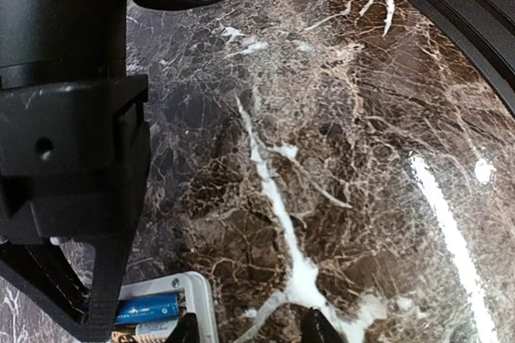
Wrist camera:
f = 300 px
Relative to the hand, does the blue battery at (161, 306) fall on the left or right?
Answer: Left
